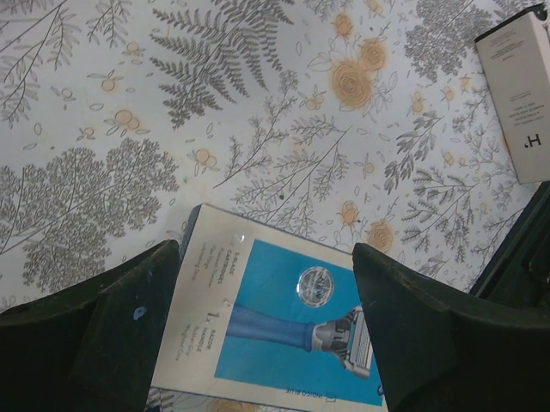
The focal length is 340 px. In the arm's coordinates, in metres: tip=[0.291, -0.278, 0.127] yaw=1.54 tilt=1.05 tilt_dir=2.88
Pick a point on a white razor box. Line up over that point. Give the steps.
White razor box: pixel (514, 49)
Going straight down, the gripper lands at: (224, 250)
Error right in the picture ≈ 0.293 m
Error up in the picture ≈ 0.205 m
Picture right, in the arm's axes = (cos(yaw), sin(yaw)) = (cos(1.54), sin(1.54)) = (0.031, 1.000)
Picture up, in the arm's axes = (-sin(yaw), cos(yaw)) = (-1.000, 0.031)
Move = error right × picture right + error up × picture up = 0.293 × (0.031, 1.000) + 0.205 × (-1.000, 0.031) = (-0.196, 0.299) m
Target = tip + move = (0.291, -0.278) + (-0.196, 0.299) = (0.095, 0.021) m
Distance to move = √((-0.196)² + 0.299²) = 0.358 m
Lined up to begin with (within 0.02 m)? 0.358 ≥ 0.02, so no
